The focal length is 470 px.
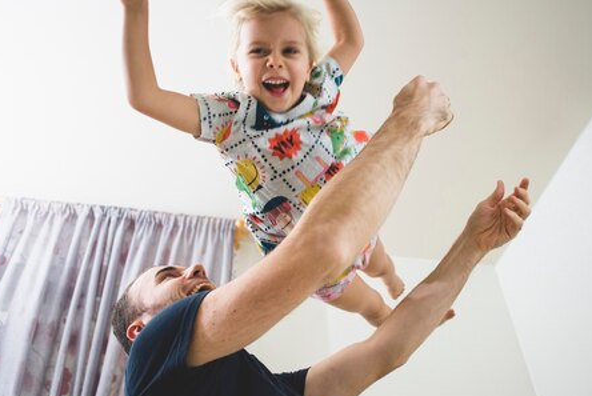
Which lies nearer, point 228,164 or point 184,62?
point 228,164

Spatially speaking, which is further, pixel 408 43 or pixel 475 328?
pixel 475 328

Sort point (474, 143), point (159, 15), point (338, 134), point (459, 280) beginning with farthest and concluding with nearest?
1. point (474, 143)
2. point (159, 15)
3. point (338, 134)
4. point (459, 280)

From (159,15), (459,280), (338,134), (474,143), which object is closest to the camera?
(459,280)

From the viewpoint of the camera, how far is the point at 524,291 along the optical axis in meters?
2.22

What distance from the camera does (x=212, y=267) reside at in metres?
2.13

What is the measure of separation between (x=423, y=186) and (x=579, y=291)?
757 mm

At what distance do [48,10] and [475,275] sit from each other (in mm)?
2228

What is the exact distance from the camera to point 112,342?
1813 mm

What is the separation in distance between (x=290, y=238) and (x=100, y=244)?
5.60 feet

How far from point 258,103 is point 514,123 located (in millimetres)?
1217

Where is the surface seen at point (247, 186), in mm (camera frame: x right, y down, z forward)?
(-122, -29, 1193)

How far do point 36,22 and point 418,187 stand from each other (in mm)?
1593

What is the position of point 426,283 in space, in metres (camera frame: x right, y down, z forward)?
(0.30, 0.19, 1.04)

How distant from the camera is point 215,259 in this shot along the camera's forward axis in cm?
217

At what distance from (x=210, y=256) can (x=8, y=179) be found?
0.98 meters

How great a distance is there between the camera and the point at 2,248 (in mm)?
2067

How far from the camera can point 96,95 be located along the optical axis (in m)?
1.81

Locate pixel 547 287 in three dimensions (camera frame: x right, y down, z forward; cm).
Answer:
(112, 40, 203)

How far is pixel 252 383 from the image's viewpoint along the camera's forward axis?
0.90 m

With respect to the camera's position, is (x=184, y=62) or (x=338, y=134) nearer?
(x=338, y=134)

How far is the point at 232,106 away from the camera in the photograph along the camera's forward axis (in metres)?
1.12

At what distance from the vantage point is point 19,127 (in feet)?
6.40
